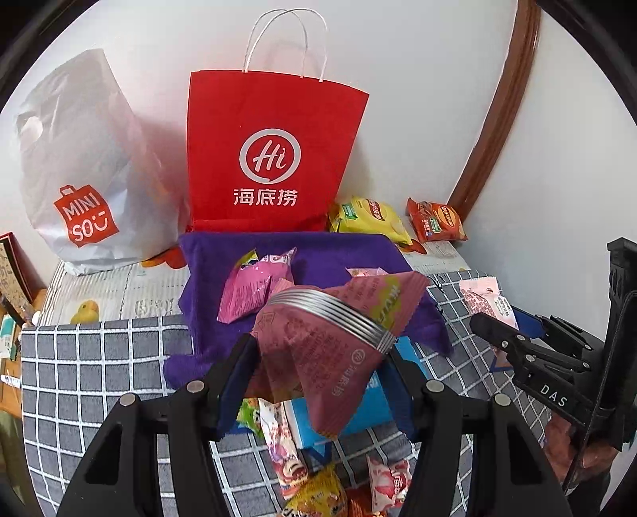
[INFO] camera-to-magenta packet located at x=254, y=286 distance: 10.8 inches
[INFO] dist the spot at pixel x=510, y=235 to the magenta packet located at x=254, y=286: 25.6 inches
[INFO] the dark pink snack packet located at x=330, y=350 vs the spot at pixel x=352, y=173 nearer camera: The dark pink snack packet located at x=330, y=350
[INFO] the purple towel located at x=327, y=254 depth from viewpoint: 16.2 inches
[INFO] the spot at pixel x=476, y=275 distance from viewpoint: 19.5 inches
